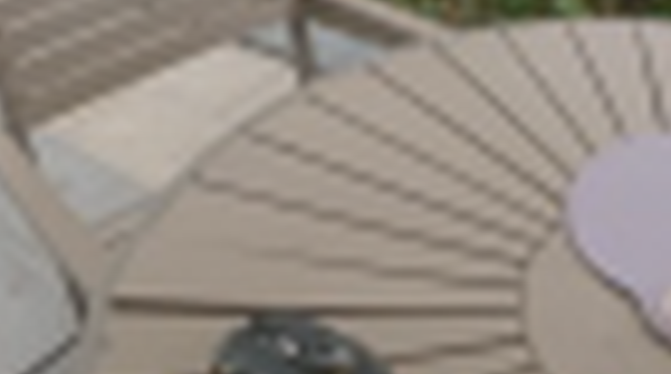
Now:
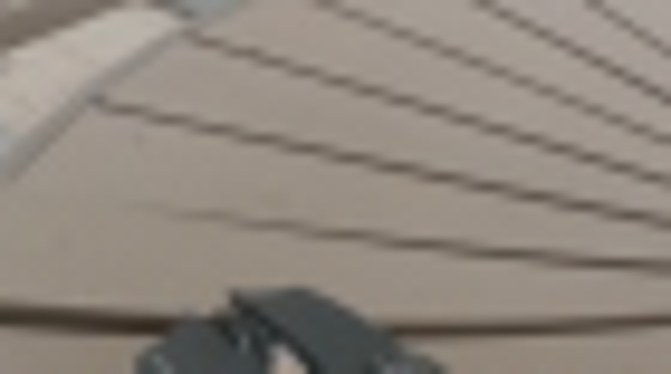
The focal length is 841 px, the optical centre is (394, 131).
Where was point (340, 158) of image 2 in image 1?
[336, 219]
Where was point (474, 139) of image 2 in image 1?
[412, 208]
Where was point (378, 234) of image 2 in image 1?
[355, 265]
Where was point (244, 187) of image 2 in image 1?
[284, 236]
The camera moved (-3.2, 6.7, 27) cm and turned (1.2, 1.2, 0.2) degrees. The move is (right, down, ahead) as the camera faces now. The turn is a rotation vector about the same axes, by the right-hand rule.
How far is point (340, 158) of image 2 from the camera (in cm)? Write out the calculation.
Same point in image 1: (336, 219)
Lens distortion: small
Corrected for the turn = (336, 219) rotated by (-1.2, -1.2, -0.2) degrees = (318, 237)
Parallax in y = 237 - 158 = 79 px
Pixels from centre = 237 - 131 = 106 px
Depth = (focal length * move down - pixels from centre * move ahead) / parallax = (841 * 6.7 - 106 * 27) / 79 = (5634.7 - 2862) / 79 = 2772.7 / 79 = 35.1 cm
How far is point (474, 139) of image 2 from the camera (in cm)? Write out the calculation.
Same point in image 1: (412, 208)
Lens distortion: small
Corrected for the turn = (412, 208) rotated by (-1.2, -1.2, -0.2) degrees = (395, 226)
Parallax in y = 226 - 139 = 87 px
Pixels from centre = 226 - 131 = 95 px
Depth = (focal length * move down - pixels from centre * move ahead) / parallax = (841 * 6.7 - 95 * 27) / 87 = (5634.7 - 2565) / 87 = 3069.7 / 87 = 35.3 cm
